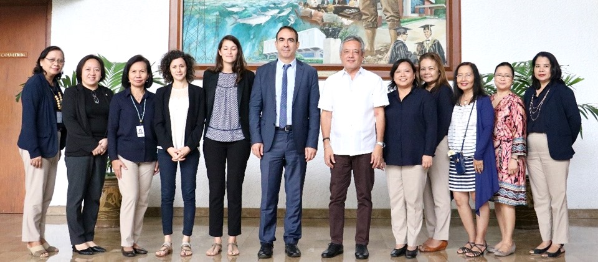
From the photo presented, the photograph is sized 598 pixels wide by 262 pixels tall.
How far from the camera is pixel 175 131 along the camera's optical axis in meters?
3.85

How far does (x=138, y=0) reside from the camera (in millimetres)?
6004

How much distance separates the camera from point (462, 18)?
5879mm

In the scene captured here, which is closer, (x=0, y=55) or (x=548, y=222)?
(x=548, y=222)

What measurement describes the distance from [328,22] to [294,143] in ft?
7.73

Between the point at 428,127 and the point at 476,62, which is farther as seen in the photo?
the point at 476,62

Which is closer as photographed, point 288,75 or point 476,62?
point 288,75

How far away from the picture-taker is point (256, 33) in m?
5.88

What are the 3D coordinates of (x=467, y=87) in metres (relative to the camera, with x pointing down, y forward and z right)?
(-0.31, 3.96, 1.18)

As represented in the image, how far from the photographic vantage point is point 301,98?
3838 millimetres

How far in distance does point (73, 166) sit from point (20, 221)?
2061 mm

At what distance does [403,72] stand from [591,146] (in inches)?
122

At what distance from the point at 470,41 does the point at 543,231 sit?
253 centimetres

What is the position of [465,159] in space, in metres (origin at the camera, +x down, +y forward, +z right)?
(0.20, 3.93, 1.15)

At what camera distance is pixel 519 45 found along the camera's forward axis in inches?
231

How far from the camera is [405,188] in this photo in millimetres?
3877

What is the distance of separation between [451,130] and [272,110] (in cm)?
127

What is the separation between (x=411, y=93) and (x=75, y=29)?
3.86 meters

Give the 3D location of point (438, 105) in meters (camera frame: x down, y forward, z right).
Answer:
(-0.18, 4.00, 0.98)

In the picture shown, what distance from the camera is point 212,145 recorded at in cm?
381

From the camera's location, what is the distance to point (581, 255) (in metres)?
3.89
